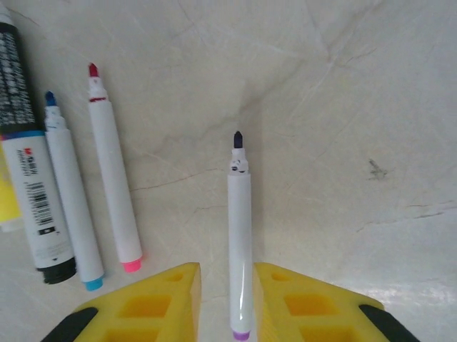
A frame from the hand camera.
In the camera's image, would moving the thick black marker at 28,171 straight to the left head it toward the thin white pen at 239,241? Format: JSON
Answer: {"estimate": "no"}
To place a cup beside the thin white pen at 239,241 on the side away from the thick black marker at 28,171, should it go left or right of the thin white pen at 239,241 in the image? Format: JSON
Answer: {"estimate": "right"}
